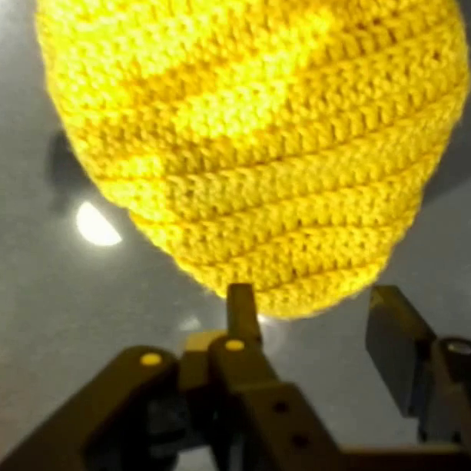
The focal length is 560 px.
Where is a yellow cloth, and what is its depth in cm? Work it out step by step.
Position in the image: (261, 101)
Opposite edges: (75, 152), (442, 152)
Apparent size = 442 - 75 = 367 px
Physical size: about 12.0 cm
Depth = focal length * physical size / apparent size = 560 * 12.0 / 367 = 18.3 cm
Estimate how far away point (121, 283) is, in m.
0.290
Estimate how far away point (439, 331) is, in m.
0.344
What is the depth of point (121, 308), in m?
0.297
